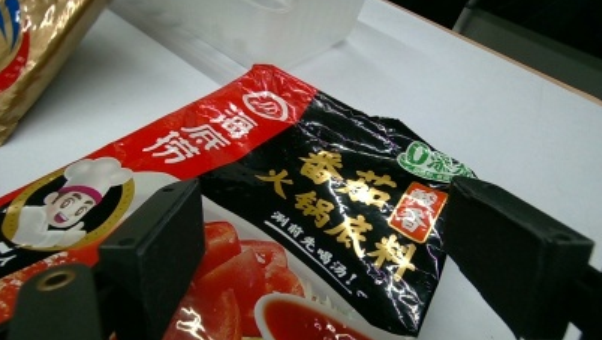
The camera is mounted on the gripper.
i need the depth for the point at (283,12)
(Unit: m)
0.208
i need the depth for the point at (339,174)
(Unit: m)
0.160
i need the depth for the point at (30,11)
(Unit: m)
0.162
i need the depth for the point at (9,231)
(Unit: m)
0.099
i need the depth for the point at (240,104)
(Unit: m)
0.175
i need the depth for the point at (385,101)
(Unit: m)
0.264
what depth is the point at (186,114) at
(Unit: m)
0.156
